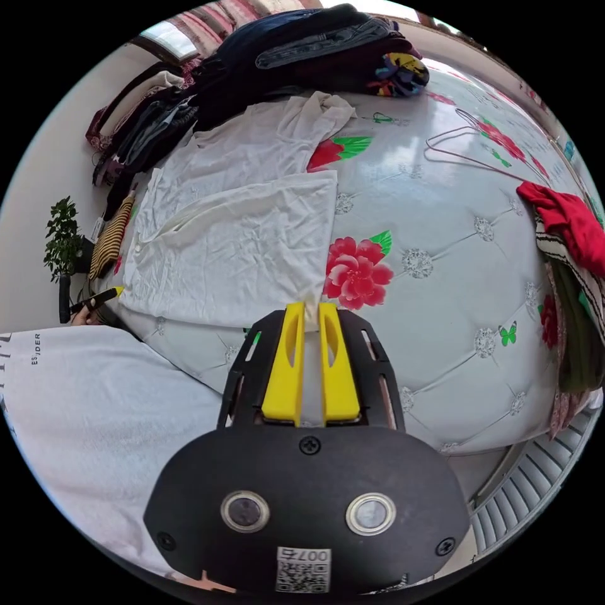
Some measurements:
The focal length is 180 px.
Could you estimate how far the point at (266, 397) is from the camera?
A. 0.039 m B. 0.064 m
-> B. 0.064 m
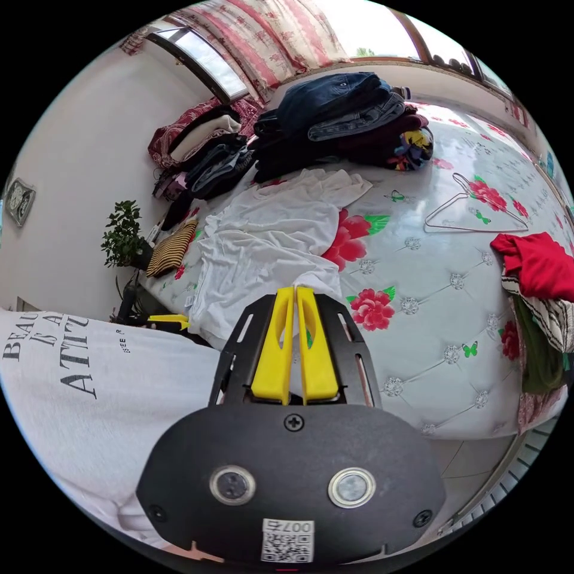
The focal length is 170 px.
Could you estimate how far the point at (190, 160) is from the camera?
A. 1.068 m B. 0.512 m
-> B. 0.512 m
